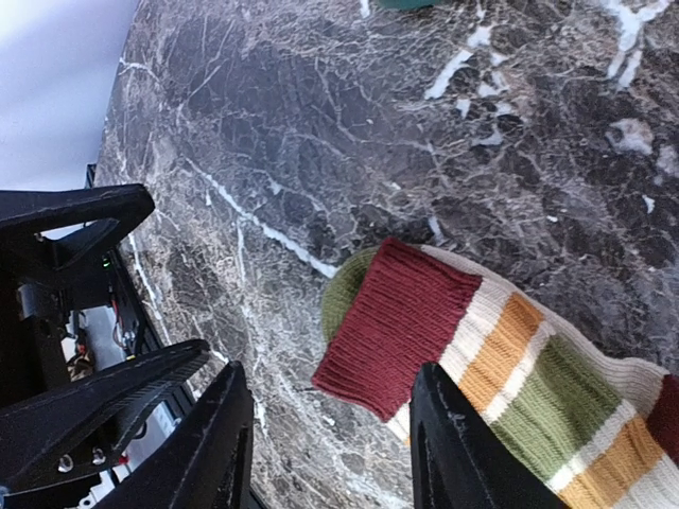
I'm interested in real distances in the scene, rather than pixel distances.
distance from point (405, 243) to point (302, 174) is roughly 6.7 centimeters
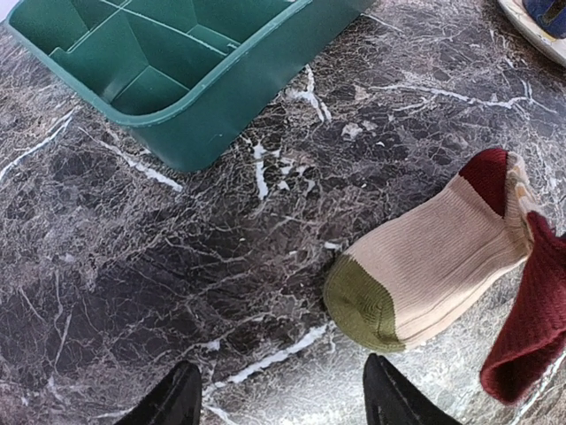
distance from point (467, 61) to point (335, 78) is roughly 14.4 centimeters
